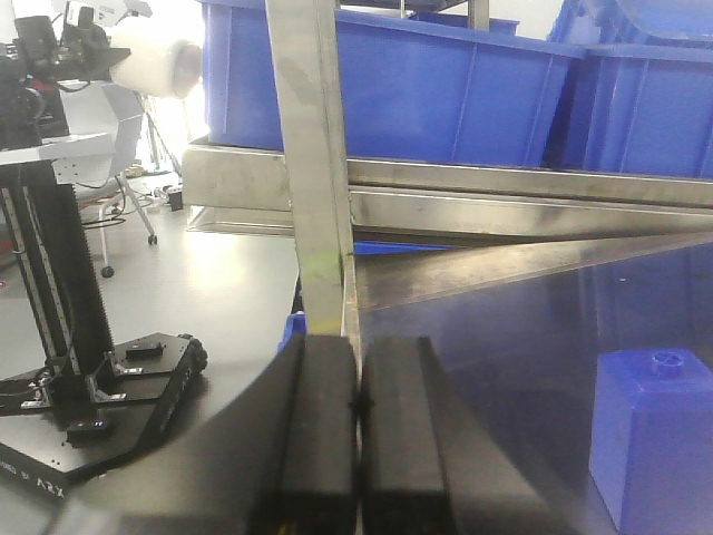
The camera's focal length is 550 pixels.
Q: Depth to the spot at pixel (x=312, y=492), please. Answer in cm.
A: 7.2cm
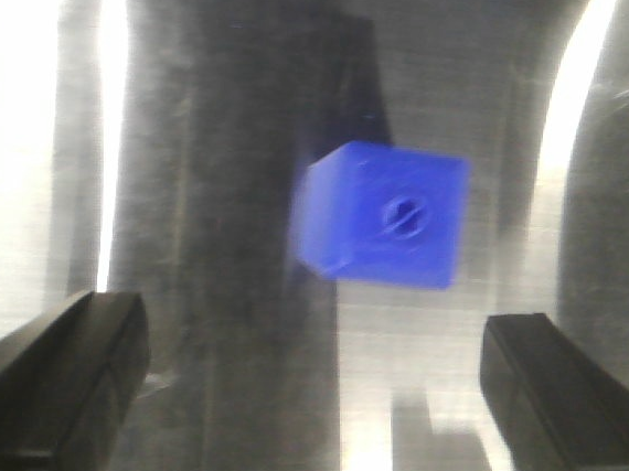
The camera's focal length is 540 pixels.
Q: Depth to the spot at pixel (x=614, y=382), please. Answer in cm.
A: 9.4cm
